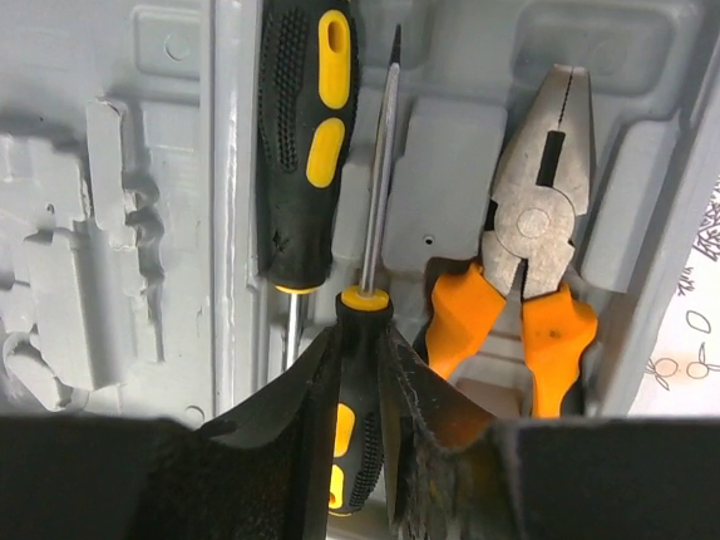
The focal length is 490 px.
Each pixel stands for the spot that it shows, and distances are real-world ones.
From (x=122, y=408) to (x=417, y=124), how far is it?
167 mm

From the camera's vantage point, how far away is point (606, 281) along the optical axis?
127 mm

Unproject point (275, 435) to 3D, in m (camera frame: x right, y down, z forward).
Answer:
(-0.012, 0.023, 0.068)

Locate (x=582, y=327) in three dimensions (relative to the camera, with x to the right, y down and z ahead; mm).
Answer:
(57, 15, 125)

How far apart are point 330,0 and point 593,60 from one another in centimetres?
6.6

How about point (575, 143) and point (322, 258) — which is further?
point (322, 258)

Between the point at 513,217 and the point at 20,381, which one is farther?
the point at 20,381

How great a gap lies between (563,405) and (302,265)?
84 mm

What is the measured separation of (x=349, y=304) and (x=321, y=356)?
0.091 ft

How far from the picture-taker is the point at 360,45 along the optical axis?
13.0cm

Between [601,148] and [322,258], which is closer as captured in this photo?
[601,148]

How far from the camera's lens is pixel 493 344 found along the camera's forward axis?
152 millimetres

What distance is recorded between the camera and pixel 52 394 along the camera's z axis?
0.201 meters

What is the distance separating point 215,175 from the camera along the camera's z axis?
140 millimetres

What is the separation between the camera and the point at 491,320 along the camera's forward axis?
132 mm

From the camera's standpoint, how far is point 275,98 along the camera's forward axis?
12.4 cm

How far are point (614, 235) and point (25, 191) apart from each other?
0.188 metres

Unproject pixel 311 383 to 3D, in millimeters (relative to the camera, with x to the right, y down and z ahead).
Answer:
(-10, 23, 97)

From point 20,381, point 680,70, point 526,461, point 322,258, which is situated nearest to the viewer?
point 526,461

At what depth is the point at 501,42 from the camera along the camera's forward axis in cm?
12.3

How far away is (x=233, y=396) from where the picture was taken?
169 millimetres

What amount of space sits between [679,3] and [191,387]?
0.193 m

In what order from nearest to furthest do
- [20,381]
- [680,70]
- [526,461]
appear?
[526,461], [680,70], [20,381]
